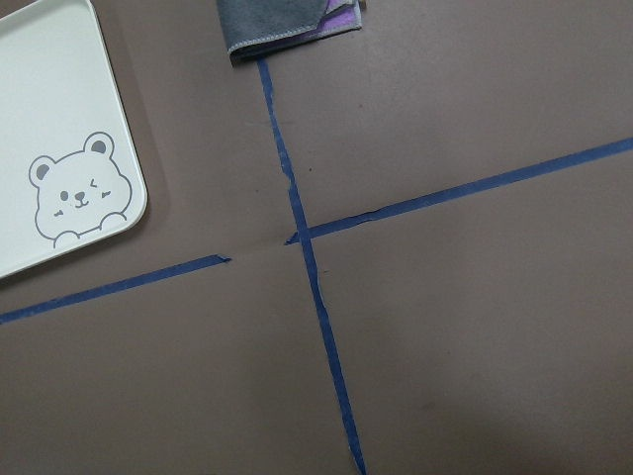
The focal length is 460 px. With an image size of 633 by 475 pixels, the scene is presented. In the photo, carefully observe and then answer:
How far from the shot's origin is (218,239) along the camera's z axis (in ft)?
1.435

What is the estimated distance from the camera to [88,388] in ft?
1.476

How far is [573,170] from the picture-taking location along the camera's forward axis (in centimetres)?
38.6

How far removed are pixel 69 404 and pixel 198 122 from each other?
30.7cm

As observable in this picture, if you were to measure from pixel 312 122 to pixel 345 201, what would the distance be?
0.269 feet

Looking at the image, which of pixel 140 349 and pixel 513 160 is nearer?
pixel 513 160

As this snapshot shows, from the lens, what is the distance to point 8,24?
0.494 meters

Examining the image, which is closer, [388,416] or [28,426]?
[388,416]

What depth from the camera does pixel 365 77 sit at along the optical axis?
424 mm

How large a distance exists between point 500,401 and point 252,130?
0.328 meters

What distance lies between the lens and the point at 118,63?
47.1cm

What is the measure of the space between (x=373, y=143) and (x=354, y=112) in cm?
3.5

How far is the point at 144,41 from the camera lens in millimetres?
468

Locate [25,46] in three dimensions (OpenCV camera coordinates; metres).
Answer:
(-0.317, -0.206, 0.493)

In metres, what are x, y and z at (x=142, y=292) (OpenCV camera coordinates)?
(-0.171, 0.055, 0.447)

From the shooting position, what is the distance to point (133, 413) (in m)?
0.440

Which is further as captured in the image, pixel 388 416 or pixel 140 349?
pixel 140 349

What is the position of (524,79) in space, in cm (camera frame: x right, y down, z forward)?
(18.0, -13.6, 39.8)

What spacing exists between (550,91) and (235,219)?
302mm

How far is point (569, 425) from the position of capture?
1.218ft

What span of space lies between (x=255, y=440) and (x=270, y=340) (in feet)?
0.299
